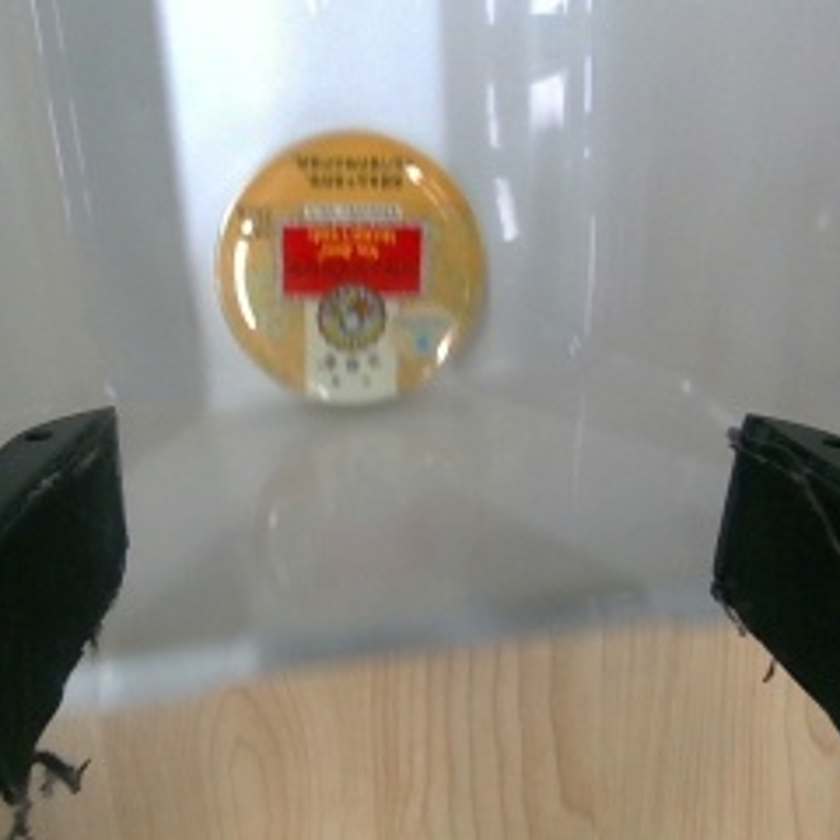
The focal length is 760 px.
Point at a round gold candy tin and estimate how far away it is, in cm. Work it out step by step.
Location: (348, 243)
Edges: (350, 134), (350, 404)
Size in pixels = 404 − 134 = 270 px
True size ≈ 7.3 cm
Depth = focal length × true size ÷ size in pixels = 760 × 7.3 ÷ 270 = 20.5 cm
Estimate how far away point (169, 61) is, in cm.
20.0
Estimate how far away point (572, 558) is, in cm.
25.3
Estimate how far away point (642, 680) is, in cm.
27.3
